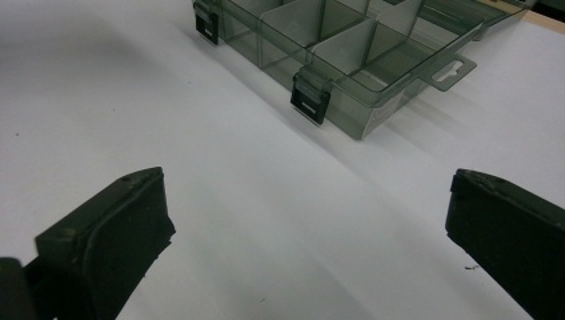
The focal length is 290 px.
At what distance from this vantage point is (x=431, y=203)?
160 millimetres

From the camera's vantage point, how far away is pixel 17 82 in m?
0.204

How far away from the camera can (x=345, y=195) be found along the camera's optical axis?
16.1 centimetres

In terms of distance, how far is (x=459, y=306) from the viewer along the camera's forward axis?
12.9 cm

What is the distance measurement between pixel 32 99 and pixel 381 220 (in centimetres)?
23.7

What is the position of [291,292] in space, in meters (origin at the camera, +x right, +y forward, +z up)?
(0.004, 0.130, -0.060)

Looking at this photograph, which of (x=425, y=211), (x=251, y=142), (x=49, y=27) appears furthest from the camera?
(x=49, y=27)

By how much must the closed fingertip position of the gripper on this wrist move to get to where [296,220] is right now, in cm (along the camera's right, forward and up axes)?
(-0.1, 3.8, -2.5)

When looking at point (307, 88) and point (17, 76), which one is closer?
point (307, 88)

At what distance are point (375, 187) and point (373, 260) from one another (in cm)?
4.2

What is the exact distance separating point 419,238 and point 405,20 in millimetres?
174

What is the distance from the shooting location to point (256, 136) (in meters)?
0.184

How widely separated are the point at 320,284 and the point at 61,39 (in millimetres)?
274

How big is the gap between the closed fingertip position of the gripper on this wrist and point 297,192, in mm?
50

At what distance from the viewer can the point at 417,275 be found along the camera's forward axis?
0.447ft

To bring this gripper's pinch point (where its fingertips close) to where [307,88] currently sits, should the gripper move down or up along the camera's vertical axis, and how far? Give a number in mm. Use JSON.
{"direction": "up", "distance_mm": 49}

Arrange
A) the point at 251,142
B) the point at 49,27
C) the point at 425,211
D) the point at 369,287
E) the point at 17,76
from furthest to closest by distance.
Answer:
1. the point at 49,27
2. the point at 17,76
3. the point at 251,142
4. the point at 425,211
5. the point at 369,287

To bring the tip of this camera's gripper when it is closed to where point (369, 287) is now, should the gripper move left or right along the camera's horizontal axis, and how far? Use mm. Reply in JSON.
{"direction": "right", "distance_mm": 31}

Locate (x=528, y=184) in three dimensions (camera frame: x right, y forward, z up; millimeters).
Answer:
(146, 171, -15)

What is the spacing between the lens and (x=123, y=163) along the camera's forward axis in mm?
167

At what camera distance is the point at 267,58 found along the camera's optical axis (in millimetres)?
207

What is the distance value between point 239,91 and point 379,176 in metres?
0.113

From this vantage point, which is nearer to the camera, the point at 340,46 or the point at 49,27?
the point at 340,46

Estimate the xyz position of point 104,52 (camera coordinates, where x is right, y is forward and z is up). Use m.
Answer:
(-0.142, 0.230, 0.085)

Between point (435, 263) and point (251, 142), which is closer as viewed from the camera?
point (435, 263)

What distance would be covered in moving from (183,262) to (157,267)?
0.44 inches

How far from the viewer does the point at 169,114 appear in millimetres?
192
